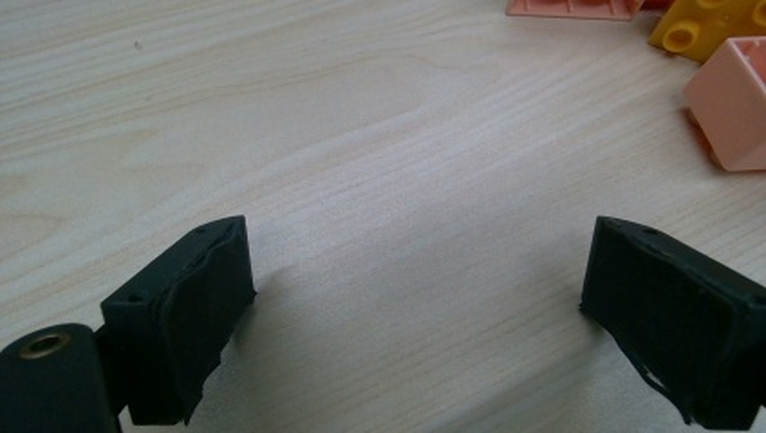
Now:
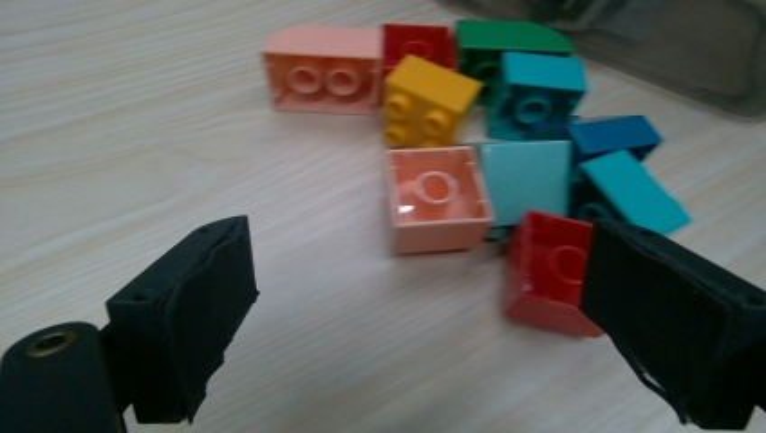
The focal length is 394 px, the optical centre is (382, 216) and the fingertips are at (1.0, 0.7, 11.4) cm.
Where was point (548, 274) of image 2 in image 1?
out of view
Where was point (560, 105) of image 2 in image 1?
out of view
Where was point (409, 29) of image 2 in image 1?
out of view
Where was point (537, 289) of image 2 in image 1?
out of view
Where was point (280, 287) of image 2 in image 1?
[583, 210]
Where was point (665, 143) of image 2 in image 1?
out of view
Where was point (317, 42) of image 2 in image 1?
out of view
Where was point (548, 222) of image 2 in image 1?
out of view
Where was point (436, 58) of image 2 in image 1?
out of view
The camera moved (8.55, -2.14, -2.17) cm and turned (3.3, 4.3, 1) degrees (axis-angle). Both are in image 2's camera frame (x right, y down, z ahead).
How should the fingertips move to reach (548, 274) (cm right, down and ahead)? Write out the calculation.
Match in image 1: out of view, so can't triangulate
Estimated depth ≈ 12.2 cm
Right of the camera = (x - centre x) * depth / focal length = (548 - 382) * 12.2 / 394 = 5.1 cm
Down from the camera = (y - centre y) * depth / focal length = (274 - 216) * 12.2 / 394 = 1.8 cm
Offset = (right, down, depth) - fingertips = (5.1, 1.8, 12.2) - (1.0, 0.7, 11.4) = (4.1, 1.1, 0.8) cm
Between the fingers? maybe
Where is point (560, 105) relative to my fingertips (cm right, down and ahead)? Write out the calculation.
Match in image 1: out of view, so can't triangulate
Estimated depth ≈ 15.7 cm
Right of the camera = (x - centre x) * depth / focal length = (560 - 382) * 15.7 / 394 = 7.1 cm
Down from the camera = (y - centre y) * depth / focal length = (105 - 216) * 15.7 / 394 = -4.4 cm
Offset = (right, down, depth) - fingertips = (7.1, -4.4, 15.7) - (1.0, 0.7, 11.4) = (6.1, -5.1, 4.3) cm
Between the fingers? no
